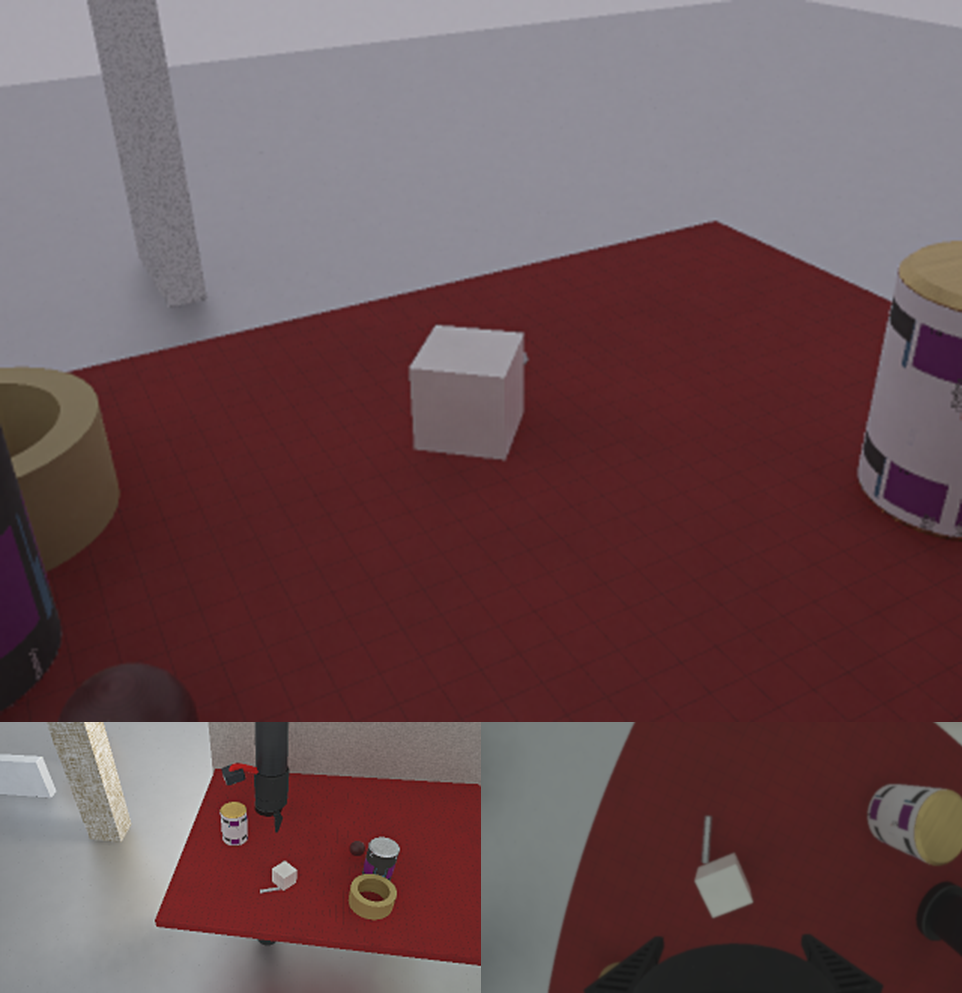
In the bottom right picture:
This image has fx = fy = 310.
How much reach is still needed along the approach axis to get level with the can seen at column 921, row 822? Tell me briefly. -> 10.2 cm in the pointing direction.
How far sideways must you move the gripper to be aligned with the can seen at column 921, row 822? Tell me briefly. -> 17.0 cm right, approximately.
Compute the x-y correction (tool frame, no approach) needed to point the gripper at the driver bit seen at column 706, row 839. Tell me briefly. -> Roughly 2.7 cm left and 1.2 cm up.
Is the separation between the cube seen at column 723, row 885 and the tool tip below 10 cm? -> No.
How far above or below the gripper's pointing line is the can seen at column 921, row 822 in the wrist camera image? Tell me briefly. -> A correction of 4.7 cm up.
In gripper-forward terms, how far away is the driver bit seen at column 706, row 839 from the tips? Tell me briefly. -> Looks like 20.1 cm.
